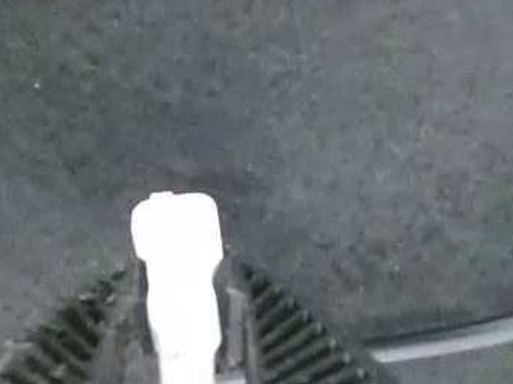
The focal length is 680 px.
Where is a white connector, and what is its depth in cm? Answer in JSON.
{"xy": [177, 240], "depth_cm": 12.4}
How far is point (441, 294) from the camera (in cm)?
13.4
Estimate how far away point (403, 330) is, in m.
0.14
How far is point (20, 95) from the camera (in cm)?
11.9
